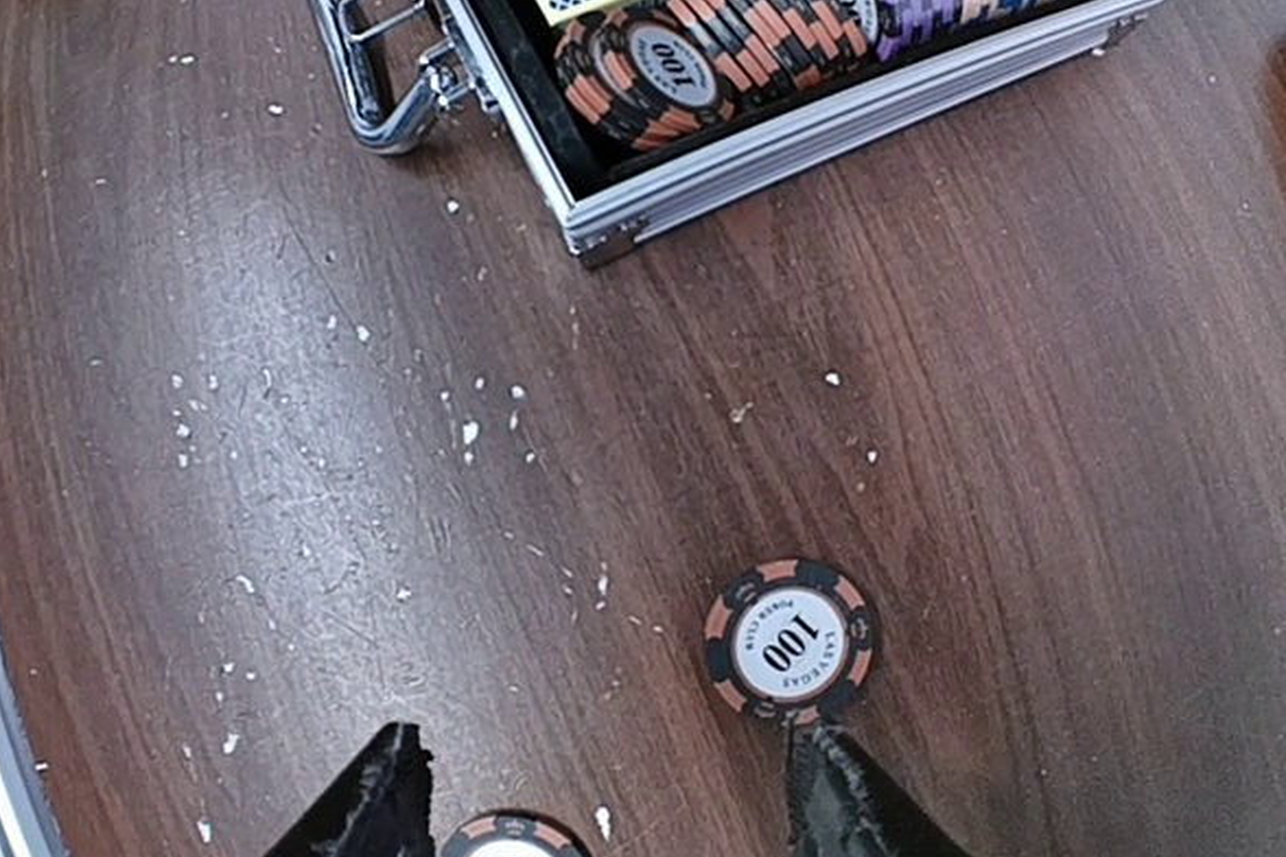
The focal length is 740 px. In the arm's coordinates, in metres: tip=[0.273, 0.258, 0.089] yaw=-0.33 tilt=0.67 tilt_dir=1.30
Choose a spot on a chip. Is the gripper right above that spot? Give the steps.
Chip: at (792, 628)
Going straight down, the gripper lands at: (625, 670)
Gap right in the picture ≈ 0.039 m
Gap up in the picture ≈ 0.009 m
Picture right, in the arm's axes = (cos(yaw), sin(yaw)) = (cos(-0.33), sin(-0.33)) = (0.946, -0.324)
Picture up, in the arm's axes = (-sin(yaw), cos(yaw)) = (0.324, 0.946)
Move = gap right × picture right + gap up × picture up = 0.039 × (0.946, -0.324) + 0.009 × (0.324, 0.946) = (0.040, -0.004) m
New position = tip + move = (0.273, 0.258) + (0.040, -0.004) = (0.313, 0.254) m
Length of the move = √(0.040² + (-0.004)²) = 0.040 m
Lined up (within 0.02 m)? 0.040 ≥ 0.02, so no
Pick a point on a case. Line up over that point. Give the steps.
Case: at (613, 202)
Going straight down, the gripper lands at: (625, 670)
Gap right in the picture ≈ 0.001 m
Gap up in the picture ≈ 0.102 m
Picture right, in the arm's axes = (cos(yaw), sin(yaw)) = (cos(-0.33), sin(-0.33)) = (0.946, -0.324)
Picture up, in the arm's axes = (-sin(yaw), cos(yaw)) = (0.324, 0.946)
Move = gap right × picture right + gap up × picture up = 0.001 × (0.946, -0.324) + 0.102 × (0.324, 0.946) = (0.034, 0.096) m
New position = tip + move = (0.273, 0.258) + (0.034, 0.096) = (0.307, 0.354) m
Length of the move = √(0.034² + 0.096²) = 0.102 m
Lined up to begin with (within 0.02 m)? 0.102 ≥ 0.02, so no
